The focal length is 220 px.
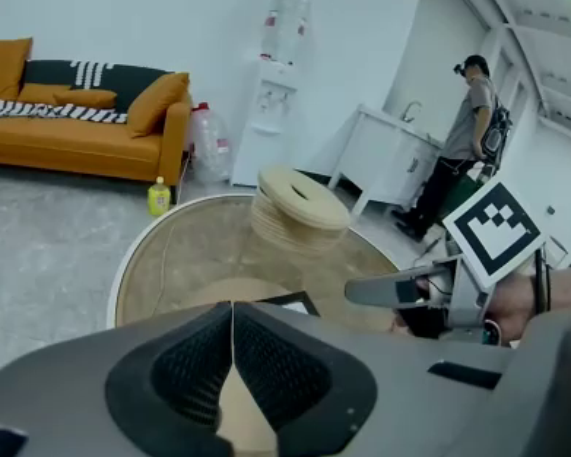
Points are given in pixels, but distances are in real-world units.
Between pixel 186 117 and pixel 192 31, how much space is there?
0.831m

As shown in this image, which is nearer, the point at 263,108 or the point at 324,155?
the point at 263,108

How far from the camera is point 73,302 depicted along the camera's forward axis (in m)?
0.523

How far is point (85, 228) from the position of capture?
742mm

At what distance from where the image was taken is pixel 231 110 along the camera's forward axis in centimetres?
147.3

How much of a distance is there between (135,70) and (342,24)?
1589 mm

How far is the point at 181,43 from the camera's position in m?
1.040

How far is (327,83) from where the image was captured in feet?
5.228

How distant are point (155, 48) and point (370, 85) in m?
1.773

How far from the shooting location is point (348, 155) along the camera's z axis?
2024mm

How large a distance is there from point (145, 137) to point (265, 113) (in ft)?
2.592

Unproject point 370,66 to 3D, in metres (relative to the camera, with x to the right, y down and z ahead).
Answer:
(0.799, -1.342, 1.611)

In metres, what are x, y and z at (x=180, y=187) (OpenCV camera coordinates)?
(-0.658, -0.253, 1.266)

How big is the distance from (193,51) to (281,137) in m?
0.865

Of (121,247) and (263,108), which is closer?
(121,247)

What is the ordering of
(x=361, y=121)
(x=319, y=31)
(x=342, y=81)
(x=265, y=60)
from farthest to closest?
(x=361, y=121) → (x=342, y=81) → (x=319, y=31) → (x=265, y=60)

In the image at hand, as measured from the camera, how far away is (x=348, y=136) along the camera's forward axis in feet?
6.534

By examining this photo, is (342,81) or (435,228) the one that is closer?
(342,81)

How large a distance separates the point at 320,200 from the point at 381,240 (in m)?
1.516

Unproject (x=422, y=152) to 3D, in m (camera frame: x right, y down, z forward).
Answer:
(1.201, -0.604, 1.764)

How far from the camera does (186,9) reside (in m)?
0.904

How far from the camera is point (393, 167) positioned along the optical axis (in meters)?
1.751

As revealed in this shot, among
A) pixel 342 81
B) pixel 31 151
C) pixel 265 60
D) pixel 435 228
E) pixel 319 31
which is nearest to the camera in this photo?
pixel 31 151
